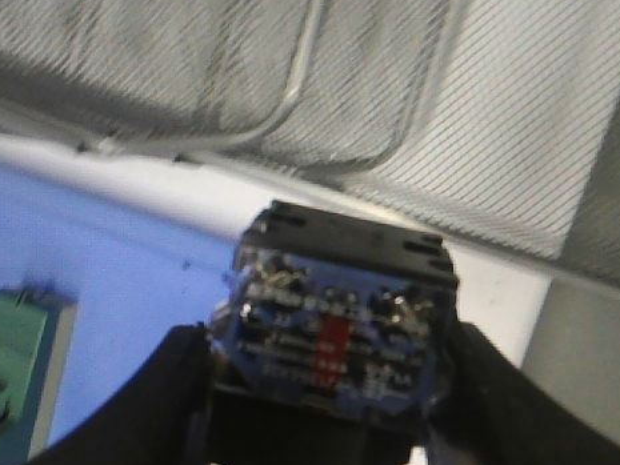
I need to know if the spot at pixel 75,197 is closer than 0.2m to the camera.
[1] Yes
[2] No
[2] No

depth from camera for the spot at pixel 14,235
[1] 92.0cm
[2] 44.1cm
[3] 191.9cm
[2] 44.1cm

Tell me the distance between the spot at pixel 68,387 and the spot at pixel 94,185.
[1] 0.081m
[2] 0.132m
[2] 0.132m

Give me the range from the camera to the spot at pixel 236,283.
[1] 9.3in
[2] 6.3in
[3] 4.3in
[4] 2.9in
[3] 4.3in

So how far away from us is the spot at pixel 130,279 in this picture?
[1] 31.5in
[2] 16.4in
[2] 16.4in

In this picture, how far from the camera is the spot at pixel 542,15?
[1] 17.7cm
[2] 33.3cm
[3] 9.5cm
[2] 33.3cm

